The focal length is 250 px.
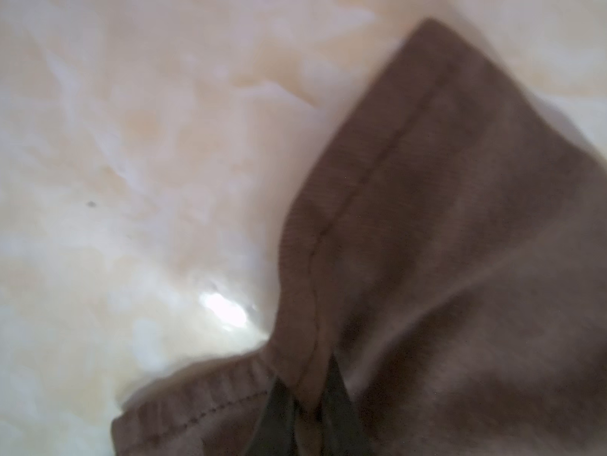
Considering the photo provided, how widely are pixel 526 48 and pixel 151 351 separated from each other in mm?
162

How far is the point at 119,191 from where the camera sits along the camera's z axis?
8.8 centimetres

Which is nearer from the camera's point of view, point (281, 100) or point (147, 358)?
point (281, 100)

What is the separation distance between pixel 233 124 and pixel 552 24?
0.320 ft

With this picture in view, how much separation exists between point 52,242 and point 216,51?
86 millimetres

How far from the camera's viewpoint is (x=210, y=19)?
0.074 metres

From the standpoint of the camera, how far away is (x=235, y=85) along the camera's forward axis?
79mm

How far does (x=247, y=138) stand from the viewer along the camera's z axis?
0.270 feet

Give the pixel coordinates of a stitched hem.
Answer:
(315, 236)

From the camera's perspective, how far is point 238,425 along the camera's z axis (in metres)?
0.104

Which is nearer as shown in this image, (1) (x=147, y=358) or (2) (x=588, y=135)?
(2) (x=588, y=135)

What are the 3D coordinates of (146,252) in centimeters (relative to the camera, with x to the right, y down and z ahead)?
(-5.7, 0.8, 9.3)

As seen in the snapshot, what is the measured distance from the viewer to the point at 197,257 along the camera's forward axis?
3.67 inches

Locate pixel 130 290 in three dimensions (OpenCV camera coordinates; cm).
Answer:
(-6.5, 2.2, 9.7)

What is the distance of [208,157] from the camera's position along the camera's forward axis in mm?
84

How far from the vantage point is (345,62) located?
0.076m
